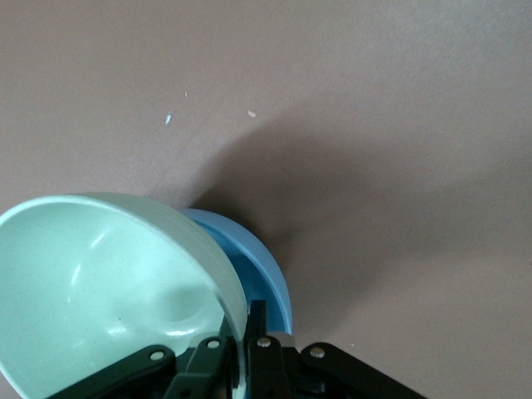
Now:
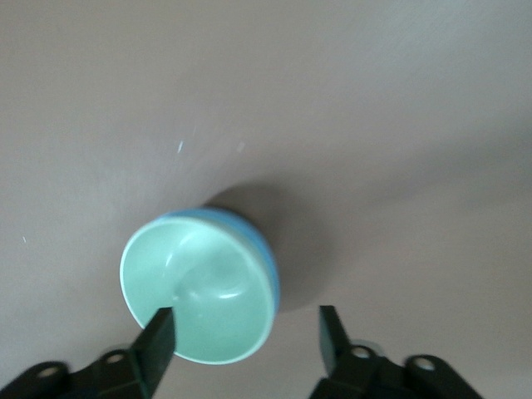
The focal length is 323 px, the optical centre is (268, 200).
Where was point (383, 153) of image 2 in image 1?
[466, 121]
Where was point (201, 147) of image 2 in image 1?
[196, 125]
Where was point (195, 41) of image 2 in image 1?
out of view
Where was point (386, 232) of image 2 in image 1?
[468, 241]
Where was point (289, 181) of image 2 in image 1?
[320, 169]
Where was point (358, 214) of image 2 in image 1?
[424, 215]
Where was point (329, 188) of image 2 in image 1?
[380, 177]
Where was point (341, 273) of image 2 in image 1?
[396, 299]
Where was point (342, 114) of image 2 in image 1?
[400, 63]
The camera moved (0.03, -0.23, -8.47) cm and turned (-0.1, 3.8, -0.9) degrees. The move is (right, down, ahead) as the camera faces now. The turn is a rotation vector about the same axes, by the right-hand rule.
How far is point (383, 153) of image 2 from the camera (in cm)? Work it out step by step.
Match in image 1: (466, 121)
Lens distortion: small
Corrected for the turn = (466, 121) rotated by (0.1, -3.8, 0.9) degrees = (439, 126)
Shift in x = 439 − 383 = 56 px
Pixels from centre = 439 − 268 = 171 px
Depth = (focal length × move right − pixels from centre × move ahead) ÷ shift = (323 × 0.03 − 171 × (-8.47)) ÷ 56 = (9.69 − (-1448.37)) ÷ 56 = 1458.06 ÷ 56 = 26.0 cm
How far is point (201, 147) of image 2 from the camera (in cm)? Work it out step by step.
Match in image 1: (196, 125)
Lens distortion: small
Corrected for the turn = (196, 125) rotated by (0.1, -3.8, 0.9) degrees = (174, 122)
Shift in x = 174 − 201 = -27 px
Pixels from centre = 174 − 268 = -94 px
Depth = (focal length × move right − pixels from centre × move ahead) ÷ shift = (323 × 0.03 − (-94) × (-8.47)) ÷ (-27) = (9.69 − 796.18) ÷ (-27) = -786.49 ÷ (-27) = 29.1 cm
